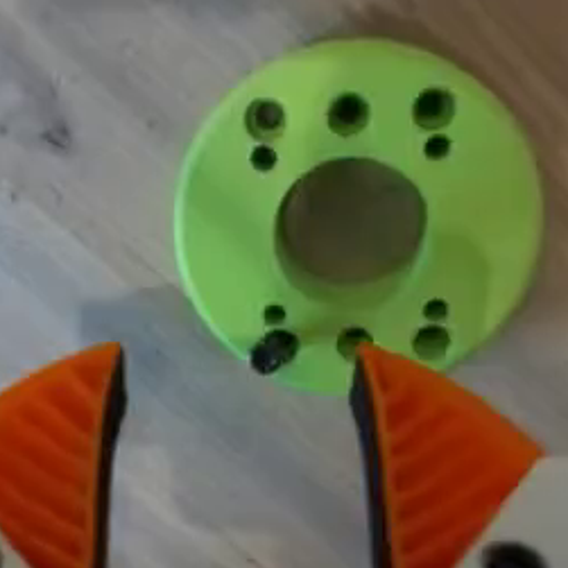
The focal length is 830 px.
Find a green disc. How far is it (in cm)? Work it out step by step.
Position in the image: (358, 107)
Endpoints: (178, 255), (534, 168)
Span in pixels = sqrt((534 - 178)^2 + (255 - 168)^2) = 366 px
Real span ≈ 8.8 cm
Depth = focal length * real span / span in pixels = 830 * 8.8 / 366 = 20.0 cm
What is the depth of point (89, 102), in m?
0.221
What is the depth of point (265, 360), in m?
0.208
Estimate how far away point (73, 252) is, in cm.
23.8
